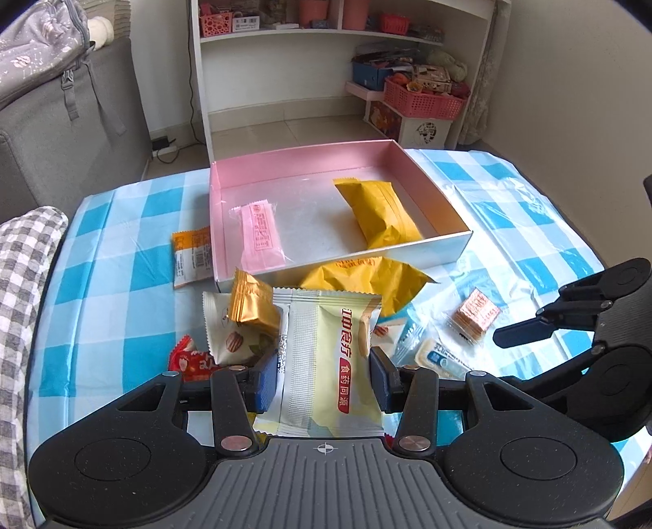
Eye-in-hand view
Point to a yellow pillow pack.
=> (381, 214)
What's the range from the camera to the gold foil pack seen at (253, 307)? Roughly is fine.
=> About 20 cm
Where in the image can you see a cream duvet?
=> Cream duvet not found
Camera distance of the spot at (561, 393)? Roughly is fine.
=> About 10 cm
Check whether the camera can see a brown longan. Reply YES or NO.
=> NO
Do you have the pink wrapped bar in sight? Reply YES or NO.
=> YES
